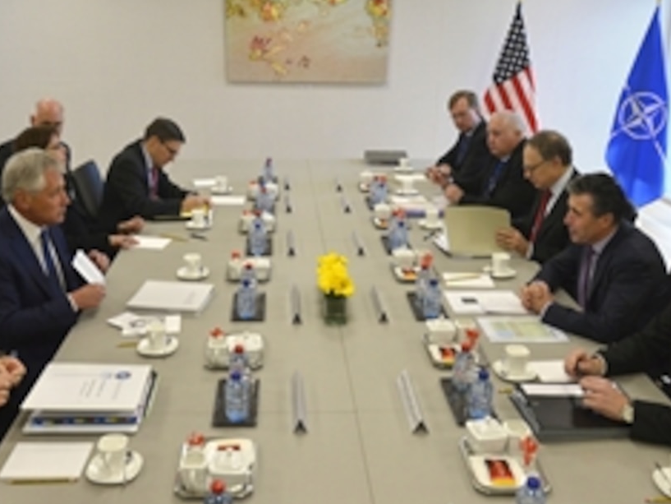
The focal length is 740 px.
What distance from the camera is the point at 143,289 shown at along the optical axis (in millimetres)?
2865

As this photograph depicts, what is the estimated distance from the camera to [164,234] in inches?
143

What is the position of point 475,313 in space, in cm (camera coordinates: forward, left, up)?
(277, -52, -23)

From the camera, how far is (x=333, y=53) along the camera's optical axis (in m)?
6.83

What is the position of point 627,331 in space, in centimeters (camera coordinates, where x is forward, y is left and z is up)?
(261, -102, -28)

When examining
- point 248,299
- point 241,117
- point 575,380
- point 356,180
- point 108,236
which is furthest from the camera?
point 241,117

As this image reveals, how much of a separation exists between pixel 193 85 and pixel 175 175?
6.54 ft

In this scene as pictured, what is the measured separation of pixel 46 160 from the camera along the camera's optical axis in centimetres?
267

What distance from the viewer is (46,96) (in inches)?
267

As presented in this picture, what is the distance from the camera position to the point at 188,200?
399cm

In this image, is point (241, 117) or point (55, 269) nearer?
point (55, 269)

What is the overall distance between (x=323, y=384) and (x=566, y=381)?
734 millimetres

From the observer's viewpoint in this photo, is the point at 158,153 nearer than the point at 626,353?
No

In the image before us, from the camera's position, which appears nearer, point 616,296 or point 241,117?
point 616,296

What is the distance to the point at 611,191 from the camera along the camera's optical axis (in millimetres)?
2760

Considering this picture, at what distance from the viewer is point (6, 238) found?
2.59 meters

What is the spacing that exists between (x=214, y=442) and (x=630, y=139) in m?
5.49

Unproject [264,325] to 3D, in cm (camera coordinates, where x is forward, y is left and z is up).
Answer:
(261, 25, -26)

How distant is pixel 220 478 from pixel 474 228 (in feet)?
6.82

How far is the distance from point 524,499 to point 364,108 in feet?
18.9

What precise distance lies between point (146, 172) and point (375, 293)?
6.34ft

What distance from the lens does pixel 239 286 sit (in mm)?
2944

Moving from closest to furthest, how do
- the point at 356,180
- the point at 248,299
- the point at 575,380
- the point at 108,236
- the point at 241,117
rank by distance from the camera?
the point at 575,380, the point at 248,299, the point at 108,236, the point at 356,180, the point at 241,117
